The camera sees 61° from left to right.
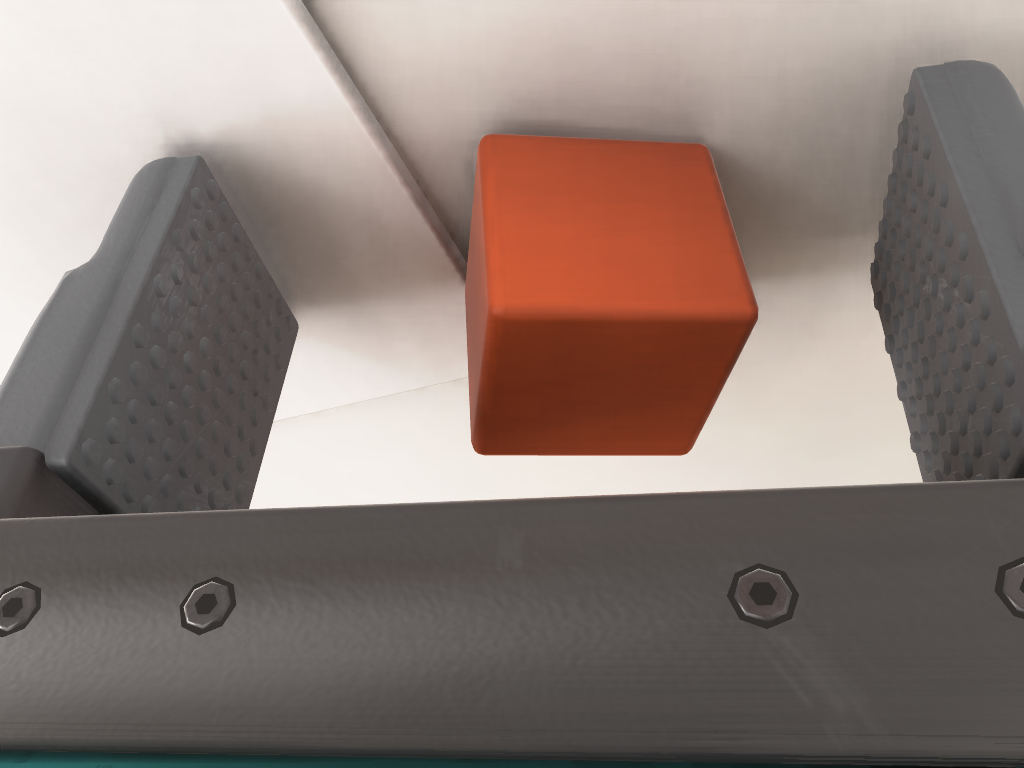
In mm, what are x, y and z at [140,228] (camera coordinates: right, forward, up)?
(-49, 113, 20)

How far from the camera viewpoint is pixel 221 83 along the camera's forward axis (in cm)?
11.8

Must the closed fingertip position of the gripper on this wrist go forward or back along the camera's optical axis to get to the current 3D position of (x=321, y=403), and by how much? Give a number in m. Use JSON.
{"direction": "forward", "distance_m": 0.048}

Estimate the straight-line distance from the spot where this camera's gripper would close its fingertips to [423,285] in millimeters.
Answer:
29

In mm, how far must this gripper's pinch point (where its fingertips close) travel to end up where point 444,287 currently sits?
27

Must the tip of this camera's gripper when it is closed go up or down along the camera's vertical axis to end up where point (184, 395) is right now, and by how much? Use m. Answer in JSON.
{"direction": "down", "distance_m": 0.026}

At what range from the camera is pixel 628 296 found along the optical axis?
0.105 metres

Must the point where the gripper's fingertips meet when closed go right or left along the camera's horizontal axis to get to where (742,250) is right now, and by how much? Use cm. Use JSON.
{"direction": "right", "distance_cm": 3.2}

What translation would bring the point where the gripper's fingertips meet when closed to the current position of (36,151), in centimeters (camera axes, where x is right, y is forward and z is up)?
(-7.7, 0.0, 1.0)

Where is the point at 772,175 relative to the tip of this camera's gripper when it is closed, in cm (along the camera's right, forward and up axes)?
(3.3, 0.1, 0.7)

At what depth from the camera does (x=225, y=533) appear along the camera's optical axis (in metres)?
0.073

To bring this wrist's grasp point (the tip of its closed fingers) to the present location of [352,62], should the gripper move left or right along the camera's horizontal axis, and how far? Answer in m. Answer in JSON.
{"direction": "left", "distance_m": 0.028}

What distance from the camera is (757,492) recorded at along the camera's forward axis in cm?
6.7

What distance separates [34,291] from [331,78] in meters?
0.075

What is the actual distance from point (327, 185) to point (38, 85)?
1.61 inches

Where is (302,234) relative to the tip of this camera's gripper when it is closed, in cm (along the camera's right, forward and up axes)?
(-4.0, 1.1, -0.1)

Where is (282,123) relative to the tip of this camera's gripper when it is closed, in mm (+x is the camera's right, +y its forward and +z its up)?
(-39, -6, 12)

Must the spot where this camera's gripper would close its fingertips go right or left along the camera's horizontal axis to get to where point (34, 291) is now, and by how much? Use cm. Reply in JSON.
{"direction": "left", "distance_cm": 9.1}

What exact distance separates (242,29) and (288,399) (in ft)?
0.269

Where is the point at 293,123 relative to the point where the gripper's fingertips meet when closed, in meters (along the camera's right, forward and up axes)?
(-0.037, -0.006, 0.012)
